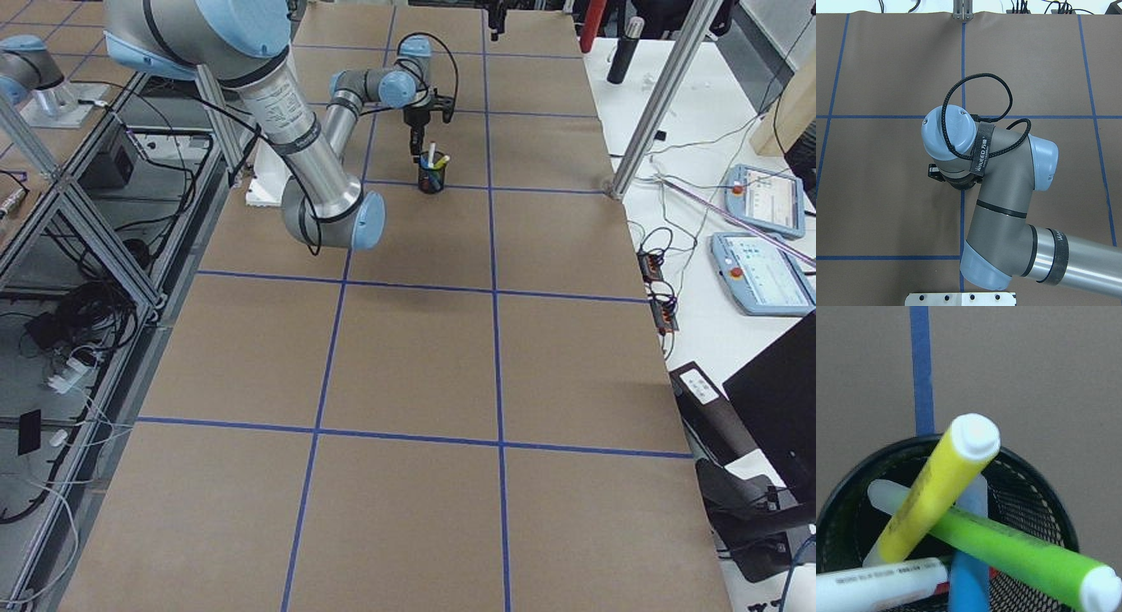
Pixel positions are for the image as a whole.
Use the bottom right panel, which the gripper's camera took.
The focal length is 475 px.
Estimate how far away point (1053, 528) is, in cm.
17.5
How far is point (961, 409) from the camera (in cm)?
25.4
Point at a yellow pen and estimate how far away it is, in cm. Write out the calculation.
Location: (935, 492)
Edges: (917, 478), (954, 503)
Apparent span = √((954 - 917)² + (503 - 478)²) = 45 px
Physical span ≈ 1.5 cm
Depth = focal length × physical span / apparent span = 475 × 1.5 / 45 = 15.8 cm
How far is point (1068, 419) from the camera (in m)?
0.256
